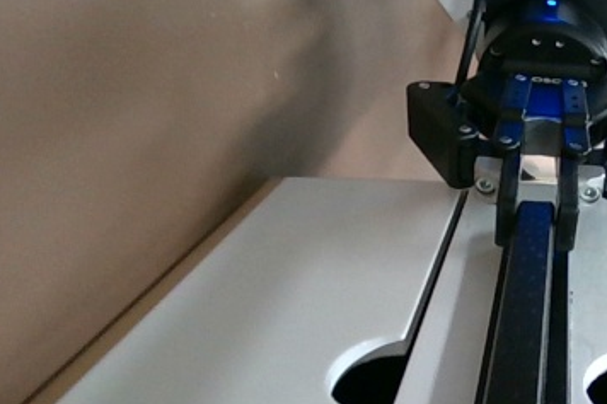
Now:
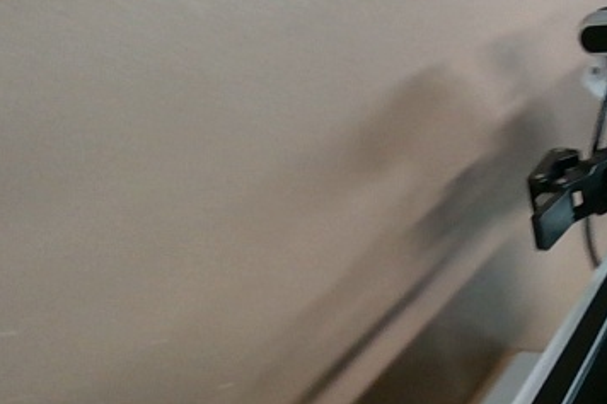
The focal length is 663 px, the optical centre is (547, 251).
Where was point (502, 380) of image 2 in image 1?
[264, 204]
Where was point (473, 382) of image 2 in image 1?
[216, 202]
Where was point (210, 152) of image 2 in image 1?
out of view
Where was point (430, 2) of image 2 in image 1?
out of view
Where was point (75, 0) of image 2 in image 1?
out of view
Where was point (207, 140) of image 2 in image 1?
out of view
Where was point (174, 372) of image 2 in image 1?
out of view
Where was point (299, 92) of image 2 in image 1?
out of view
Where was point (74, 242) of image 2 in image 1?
out of view
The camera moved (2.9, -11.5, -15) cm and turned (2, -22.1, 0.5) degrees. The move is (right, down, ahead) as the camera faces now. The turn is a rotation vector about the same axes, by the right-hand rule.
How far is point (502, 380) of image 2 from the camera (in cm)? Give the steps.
In image 1: (264, 204)
Lens distortion: small
With the camera's turn undone = (264, 204) rotated by (-2, 22.1, -0.5) degrees = (535, 232)
Disparity in y = 232 - 380 = -148 px
Pixels from centre = 232 - 251 = -19 px
Depth = (focal length * move down - pixels from centre * move ahead) / disparity = (663 * (-11.5) - (-19) * (-15)) / (-148) = (-7624.5 - 285) / (-148) = -7909.5 / (-148) = 53.4 cm
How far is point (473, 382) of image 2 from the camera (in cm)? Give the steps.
In image 1: (216, 202)
Lens distortion: small
With the camera's turn undone = (216, 202) rotated by (-2, 22.1, -0.5) degrees = (496, 231)
Disparity in y = 231 - 382 = -151 px
Pixels from centre = 231 - 251 = -20 px
Depth = (focal length * move down - pixels from centre * move ahead) / disparity = (663 * (-11.5) - (-20) * (-15)) / (-151) = (-7624.5 - 300) / (-151) = -7924.5 / (-151) = 52.5 cm
